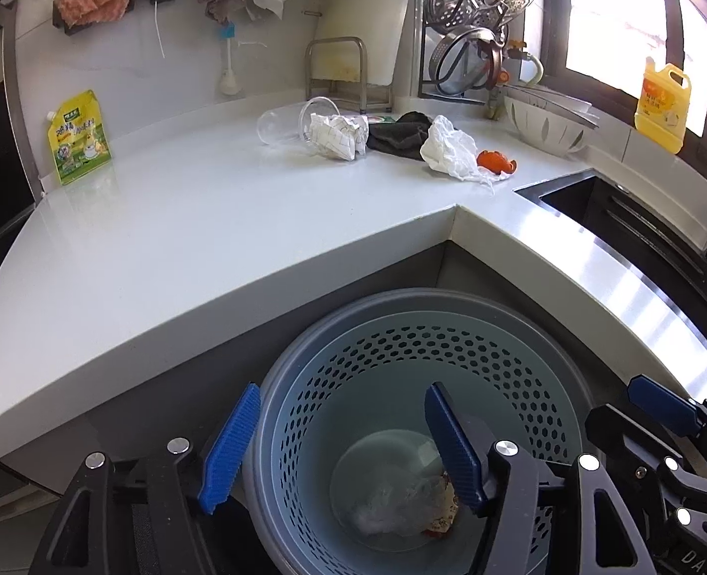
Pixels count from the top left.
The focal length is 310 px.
Where in the image can you see the blue perforated trash basket?
(517, 368)
Where in the image can you see an orange scrap?
(494, 161)
Can you see a white bag? Yes or no?
Yes.
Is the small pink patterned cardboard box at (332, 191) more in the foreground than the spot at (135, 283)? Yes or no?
No small pink patterned cardboard box visible.
How far into the scene is the dark cloth at (401, 137), counting from the camera? A rough figure will do. Write numbers in words.
Thirty-two centimetres.
